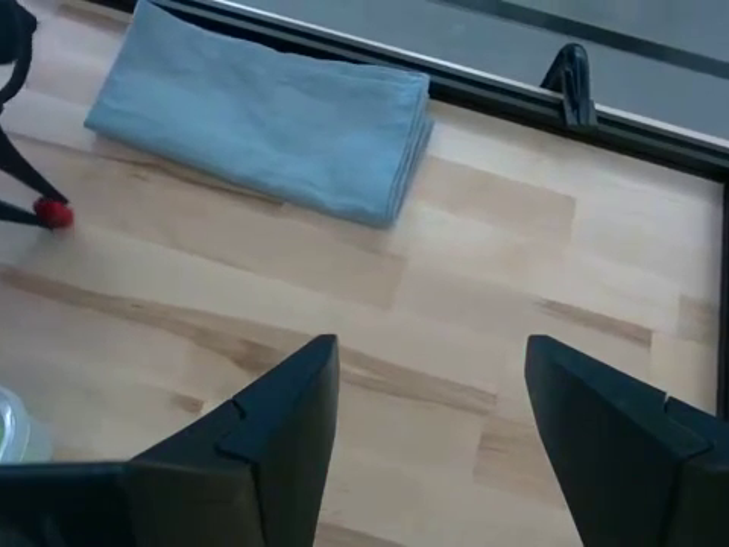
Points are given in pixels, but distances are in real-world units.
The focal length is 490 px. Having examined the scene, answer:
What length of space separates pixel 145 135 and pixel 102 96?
4.6 cm

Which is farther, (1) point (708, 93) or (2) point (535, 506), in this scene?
(1) point (708, 93)

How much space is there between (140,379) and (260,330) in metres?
0.079

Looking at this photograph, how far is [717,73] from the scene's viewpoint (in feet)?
5.000

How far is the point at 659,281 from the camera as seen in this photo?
0.351 meters

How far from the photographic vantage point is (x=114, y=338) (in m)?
0.330

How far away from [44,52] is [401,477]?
428mm

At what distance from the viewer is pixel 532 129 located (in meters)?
0.399

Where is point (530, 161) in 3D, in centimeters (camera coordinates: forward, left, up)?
(38.8, -13.4, 9.0)

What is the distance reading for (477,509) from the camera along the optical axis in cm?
29.6

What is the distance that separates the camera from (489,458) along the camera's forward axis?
1.006 feet

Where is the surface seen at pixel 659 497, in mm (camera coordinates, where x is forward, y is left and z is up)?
(61, -38, -29)

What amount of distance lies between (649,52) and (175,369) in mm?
1818

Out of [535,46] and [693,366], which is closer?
[693,366]

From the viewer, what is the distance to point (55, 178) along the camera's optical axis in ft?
1.222

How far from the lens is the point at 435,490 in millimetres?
300

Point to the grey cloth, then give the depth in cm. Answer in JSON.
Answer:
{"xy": [268, 113], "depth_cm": 38.9}

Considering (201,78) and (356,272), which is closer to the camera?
(356,272)
